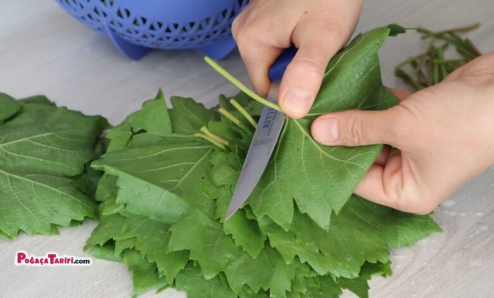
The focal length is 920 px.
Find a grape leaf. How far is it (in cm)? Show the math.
Pixel: (321, 160)
Opposite edges: (281, 225), (386, 27)
Size in the image = √((386 − 281)² + (225 − 27)²) = 224 px
True size ≈ 13.5 cm
Depth = focal length × true size / size in the image = 920 × 13.5 / 224 = 55.4 cm
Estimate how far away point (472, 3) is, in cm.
80.4
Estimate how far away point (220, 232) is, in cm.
57.3
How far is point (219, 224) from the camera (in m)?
0.575
